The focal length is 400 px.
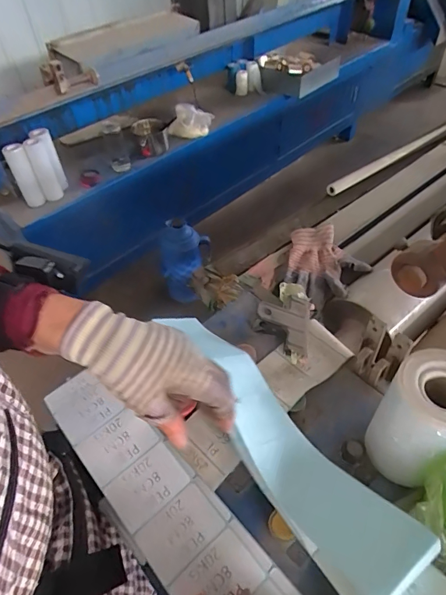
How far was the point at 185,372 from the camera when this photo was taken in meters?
0.318

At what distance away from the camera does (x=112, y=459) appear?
397mm

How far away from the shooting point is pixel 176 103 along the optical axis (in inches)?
69.62

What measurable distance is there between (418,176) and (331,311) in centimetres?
47.8

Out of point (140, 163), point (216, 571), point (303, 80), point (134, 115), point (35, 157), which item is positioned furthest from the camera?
point (303, 80)

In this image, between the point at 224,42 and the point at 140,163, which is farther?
the point at 224,42

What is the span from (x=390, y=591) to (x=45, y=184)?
1479mm

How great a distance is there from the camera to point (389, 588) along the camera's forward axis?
280mm

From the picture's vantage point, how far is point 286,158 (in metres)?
2.258

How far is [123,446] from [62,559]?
10.7cm

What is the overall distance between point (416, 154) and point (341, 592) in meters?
1.026

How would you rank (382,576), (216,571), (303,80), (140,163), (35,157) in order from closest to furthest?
(382,576), (216,571), (35,157), (140,163), (303,80)

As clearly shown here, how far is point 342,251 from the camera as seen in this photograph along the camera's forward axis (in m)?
0.735

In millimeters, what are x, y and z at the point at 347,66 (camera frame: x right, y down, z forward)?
(727, -1347, 2302)

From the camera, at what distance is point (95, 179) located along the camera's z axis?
4.924 feet

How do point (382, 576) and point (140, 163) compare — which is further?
point (140, 163)

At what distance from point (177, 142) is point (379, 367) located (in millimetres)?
1529

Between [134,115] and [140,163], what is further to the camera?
[134,115]

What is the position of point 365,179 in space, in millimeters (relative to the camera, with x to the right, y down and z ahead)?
(343, -286, 954)

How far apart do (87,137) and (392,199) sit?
1379 mm

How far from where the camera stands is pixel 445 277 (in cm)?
35.7

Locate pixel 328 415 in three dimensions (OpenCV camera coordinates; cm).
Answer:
(11.6, 12.9, 43.3)

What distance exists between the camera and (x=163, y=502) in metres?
0.377
